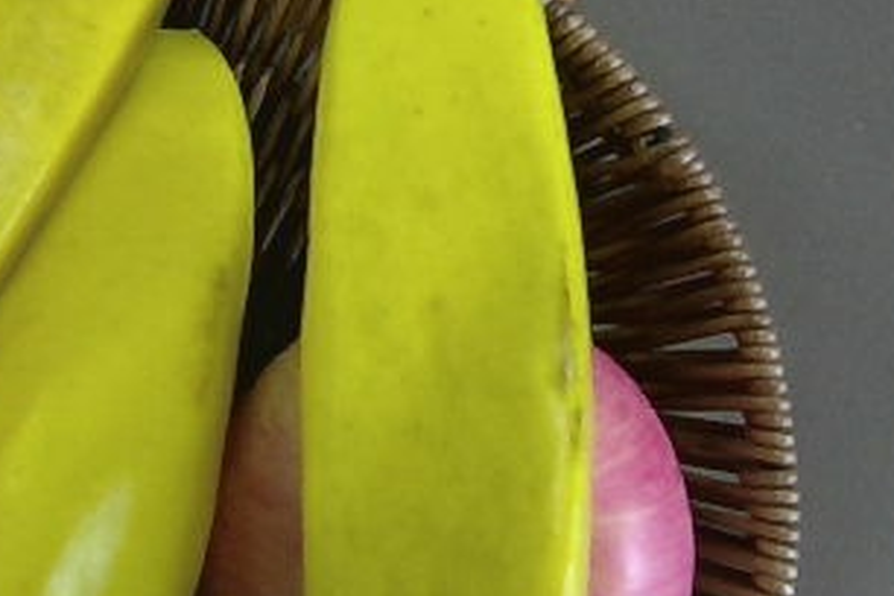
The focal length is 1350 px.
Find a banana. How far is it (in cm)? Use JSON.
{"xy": [445, 331], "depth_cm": 16.9}
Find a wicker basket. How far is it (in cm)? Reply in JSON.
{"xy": [679, 311], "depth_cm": 24.7}
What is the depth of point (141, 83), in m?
0.22
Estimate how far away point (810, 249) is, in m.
0.28
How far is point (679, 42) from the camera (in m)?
0.28
